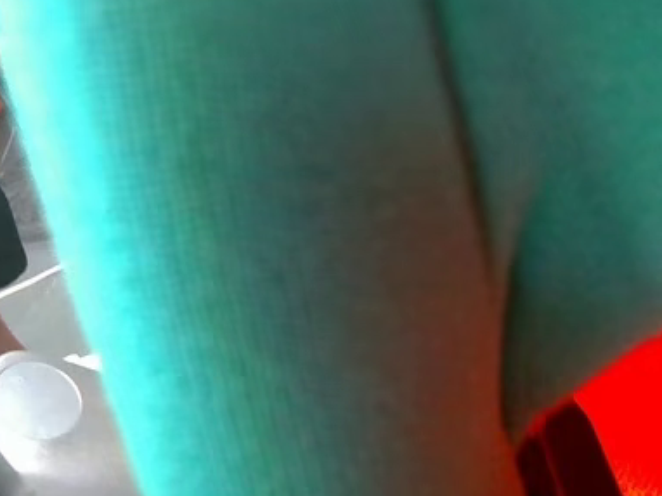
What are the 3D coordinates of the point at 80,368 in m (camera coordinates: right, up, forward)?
(-0.143, -0.069, 0.387)

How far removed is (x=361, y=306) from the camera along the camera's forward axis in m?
0.050

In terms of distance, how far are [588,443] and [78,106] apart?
0.184ft

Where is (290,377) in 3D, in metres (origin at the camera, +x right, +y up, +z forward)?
(-0.003, -0.009, 0.050)

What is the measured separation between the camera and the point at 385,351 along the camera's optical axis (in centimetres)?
5.1

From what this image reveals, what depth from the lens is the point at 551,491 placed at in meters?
0.064

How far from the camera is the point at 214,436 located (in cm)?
5.1

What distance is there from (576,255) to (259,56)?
3.1 centimetres

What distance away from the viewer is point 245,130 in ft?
0.156

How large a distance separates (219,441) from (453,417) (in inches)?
0.72

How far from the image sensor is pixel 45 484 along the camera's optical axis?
13.82 inches

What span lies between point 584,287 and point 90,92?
0.140ft

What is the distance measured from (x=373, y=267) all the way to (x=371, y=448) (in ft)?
0.045

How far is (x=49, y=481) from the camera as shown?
1.150 ft

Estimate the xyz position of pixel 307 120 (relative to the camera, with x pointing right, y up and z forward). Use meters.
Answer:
(-0.002, 0.009, 0.048)

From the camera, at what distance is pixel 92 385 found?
1.246ft

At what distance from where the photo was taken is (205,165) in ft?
0.156

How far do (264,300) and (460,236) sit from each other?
0.016 meters
